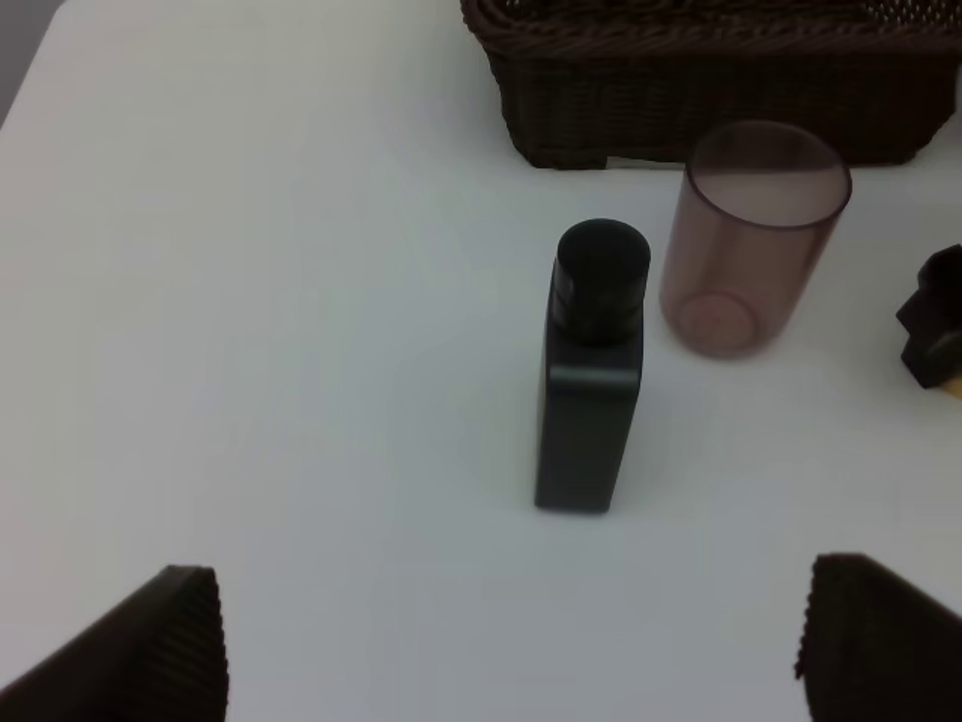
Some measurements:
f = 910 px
Viewed from the camera, which direction does the mauve cup move if it trades places with the dark pump bottle located at (595, 322): right or left? Left
After turning this image 90 degrees to the right, is the mauve cup in the top or bottom half? Bottom
Ranked by vertical place in the image, with rank 1 nearest the top edge, which of the dark pump bottle located at (595, 322) or the mauve cup has the lower-numbered rank? The mauve cup
